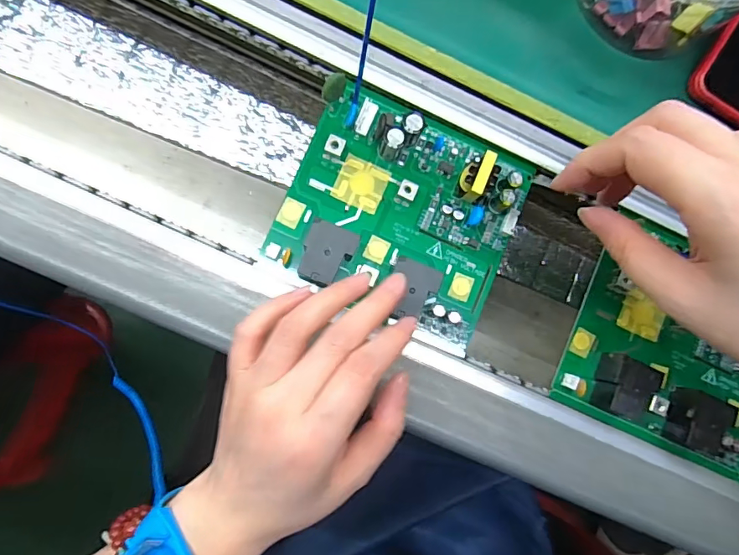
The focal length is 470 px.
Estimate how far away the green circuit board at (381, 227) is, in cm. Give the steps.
Edge pixels: (298, 166), (500, 261)
True size ≈ 12.6 cm
Apparent size = √((500 - 298)² + (261 - 166)²) = 223 px
Depth = focal length × true size / apparent size = 470 × 12.6 / 223 = 26.6 cm
